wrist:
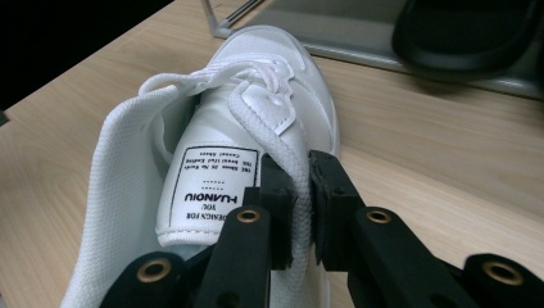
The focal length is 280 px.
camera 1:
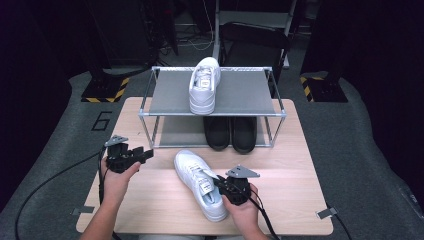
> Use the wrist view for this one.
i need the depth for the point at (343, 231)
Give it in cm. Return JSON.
{"answer_cm": 7.5}
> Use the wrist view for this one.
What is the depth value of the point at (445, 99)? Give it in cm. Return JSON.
{"answer_cm": 21.4}
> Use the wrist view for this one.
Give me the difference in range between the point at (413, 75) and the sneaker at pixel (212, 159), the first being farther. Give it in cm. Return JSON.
{"answer_cm": 12.3}
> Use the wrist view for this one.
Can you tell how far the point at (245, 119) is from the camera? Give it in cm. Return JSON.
{"answer_cm": 9.8}
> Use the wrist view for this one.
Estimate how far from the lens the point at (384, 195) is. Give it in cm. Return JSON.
{"answer_cm": 17.6}
